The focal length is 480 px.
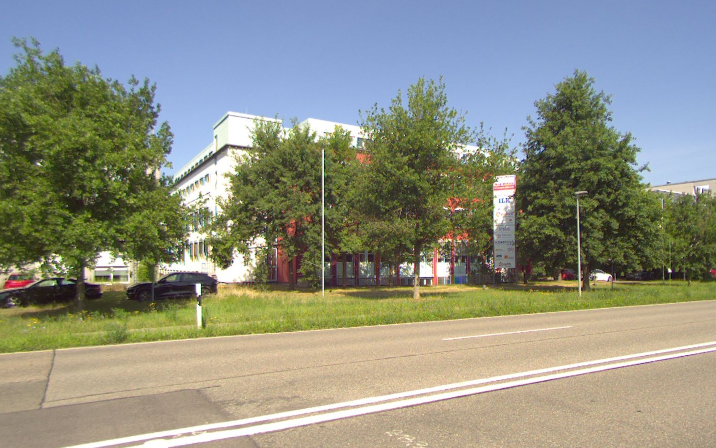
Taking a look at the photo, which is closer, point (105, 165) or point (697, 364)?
point (697, 364)

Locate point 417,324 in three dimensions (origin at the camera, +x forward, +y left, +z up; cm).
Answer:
(1140, -142, -229)

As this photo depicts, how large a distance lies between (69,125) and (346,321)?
33.8 ft

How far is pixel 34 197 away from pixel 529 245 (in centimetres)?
2711

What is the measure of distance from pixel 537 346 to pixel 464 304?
8.68m

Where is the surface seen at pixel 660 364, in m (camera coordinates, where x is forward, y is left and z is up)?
(6.41, -4.09, -1.83)

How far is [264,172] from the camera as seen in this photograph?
35218mm

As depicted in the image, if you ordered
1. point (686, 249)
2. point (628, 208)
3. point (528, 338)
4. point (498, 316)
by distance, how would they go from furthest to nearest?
point (686, 249) → point (628, 208) → point (498, 316) → point (528, 338)

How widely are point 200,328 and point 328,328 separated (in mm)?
2810

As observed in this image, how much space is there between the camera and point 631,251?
97.4ft

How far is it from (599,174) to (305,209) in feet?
61.2

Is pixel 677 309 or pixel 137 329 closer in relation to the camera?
pixel 137 329

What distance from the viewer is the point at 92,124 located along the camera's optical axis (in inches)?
659

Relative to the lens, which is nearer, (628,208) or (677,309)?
(677,309)

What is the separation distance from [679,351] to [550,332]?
2.44m

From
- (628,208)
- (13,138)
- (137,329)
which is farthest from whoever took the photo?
(628,208)

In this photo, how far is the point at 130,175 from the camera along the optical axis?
59.3 feet

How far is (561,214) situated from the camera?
3125 centimetres

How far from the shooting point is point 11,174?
16.2 m

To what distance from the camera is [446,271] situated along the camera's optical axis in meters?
53.7

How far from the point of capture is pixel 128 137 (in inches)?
712

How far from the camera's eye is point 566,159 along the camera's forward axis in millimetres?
30547

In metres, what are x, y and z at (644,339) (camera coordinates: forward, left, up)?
(8.46, -5.10, -1.97)
